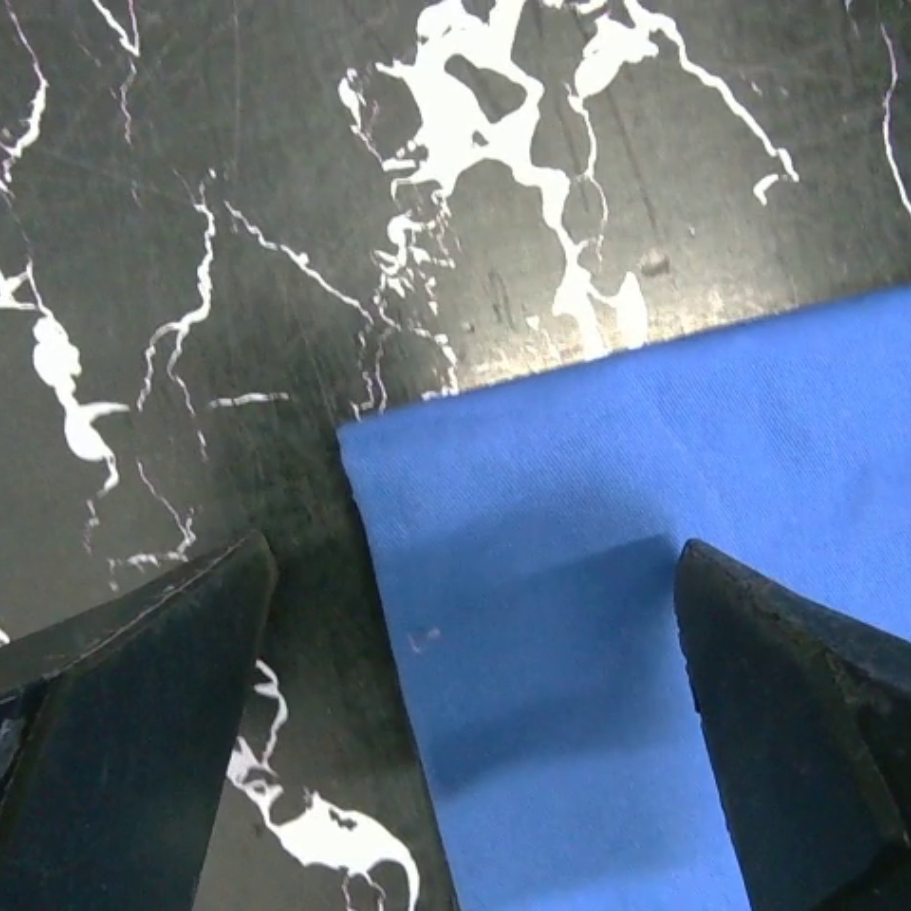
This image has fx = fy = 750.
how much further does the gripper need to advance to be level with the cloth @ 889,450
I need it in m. 0.023 metres
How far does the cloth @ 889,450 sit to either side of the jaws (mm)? right by 90 millimetres
